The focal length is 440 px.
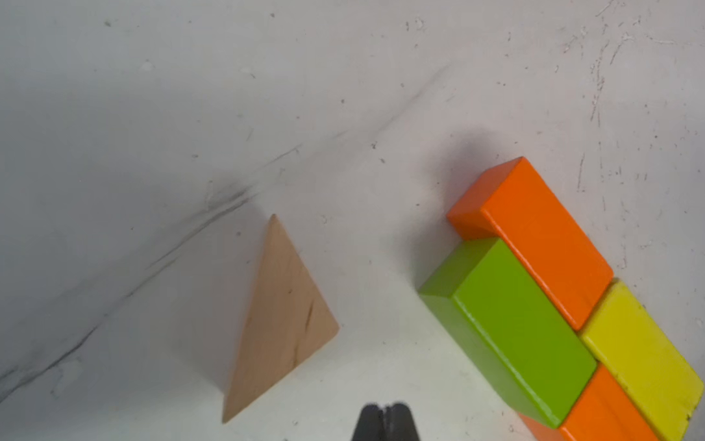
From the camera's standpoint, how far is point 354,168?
0.177 m

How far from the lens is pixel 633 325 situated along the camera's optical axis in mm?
170

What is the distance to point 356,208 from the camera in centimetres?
17.6

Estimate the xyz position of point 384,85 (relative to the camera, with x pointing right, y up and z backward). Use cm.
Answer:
(1.4, 5.5, -18.3)

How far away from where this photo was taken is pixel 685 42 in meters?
0.236

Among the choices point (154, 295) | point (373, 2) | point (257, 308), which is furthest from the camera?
point (373, 2)

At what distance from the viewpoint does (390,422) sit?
0.296ft

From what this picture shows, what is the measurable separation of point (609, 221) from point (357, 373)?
14.2 centimetres

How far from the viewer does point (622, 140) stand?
0.216 metres

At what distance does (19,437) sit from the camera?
144 millimetres

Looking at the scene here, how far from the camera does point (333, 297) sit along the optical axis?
0.560 feet

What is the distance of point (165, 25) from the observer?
163 mm

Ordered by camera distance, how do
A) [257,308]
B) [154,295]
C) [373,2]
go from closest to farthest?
[257,308], [154,295], [373,2]

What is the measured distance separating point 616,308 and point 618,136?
0.310ft

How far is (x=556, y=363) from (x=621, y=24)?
18.1 cm

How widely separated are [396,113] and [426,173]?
2.7cm

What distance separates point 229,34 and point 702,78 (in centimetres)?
26.4

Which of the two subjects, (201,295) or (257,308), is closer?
(257,308)

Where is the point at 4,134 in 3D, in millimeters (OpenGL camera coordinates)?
(-111, 27, -149)

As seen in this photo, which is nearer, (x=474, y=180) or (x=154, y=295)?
(x=154, y=295)

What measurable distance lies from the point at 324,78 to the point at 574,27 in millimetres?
140

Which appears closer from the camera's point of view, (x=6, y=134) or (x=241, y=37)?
(x=6, y=134)

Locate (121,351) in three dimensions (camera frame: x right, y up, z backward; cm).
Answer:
(-7.4, -3.9, -15.2)
